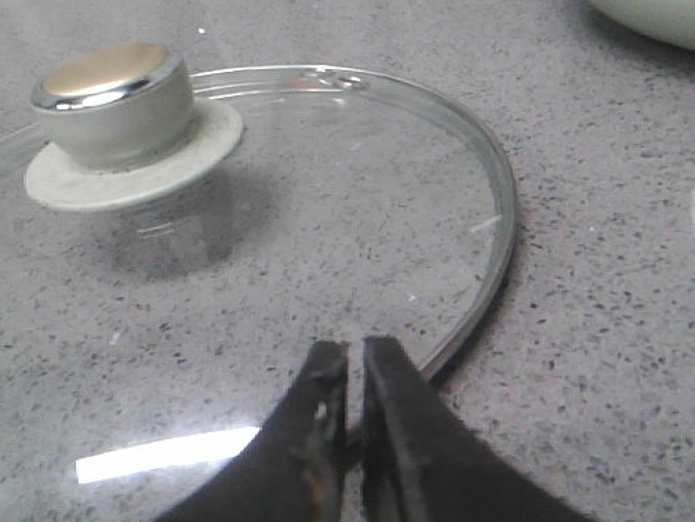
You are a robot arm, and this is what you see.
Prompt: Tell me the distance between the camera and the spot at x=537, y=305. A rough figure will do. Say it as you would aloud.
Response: Nineteen centimetres

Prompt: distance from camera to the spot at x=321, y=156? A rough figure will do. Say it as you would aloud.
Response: Twenty-seven centimetres

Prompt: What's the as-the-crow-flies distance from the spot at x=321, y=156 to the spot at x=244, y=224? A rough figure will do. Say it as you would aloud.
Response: Five centimetres

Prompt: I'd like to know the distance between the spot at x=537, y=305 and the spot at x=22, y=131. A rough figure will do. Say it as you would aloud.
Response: Twenty-eight centimetres

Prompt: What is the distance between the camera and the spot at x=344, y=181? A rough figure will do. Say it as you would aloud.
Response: Twenty-six centimetres

